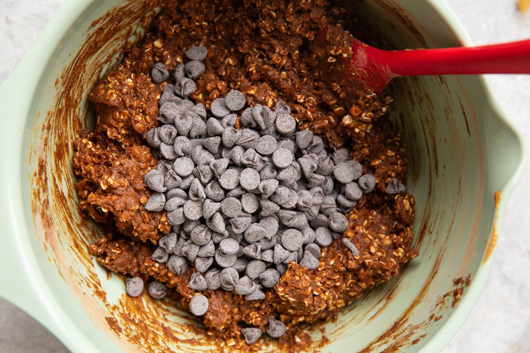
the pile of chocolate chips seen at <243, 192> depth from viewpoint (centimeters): 28.6
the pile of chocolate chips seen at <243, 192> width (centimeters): 11.9
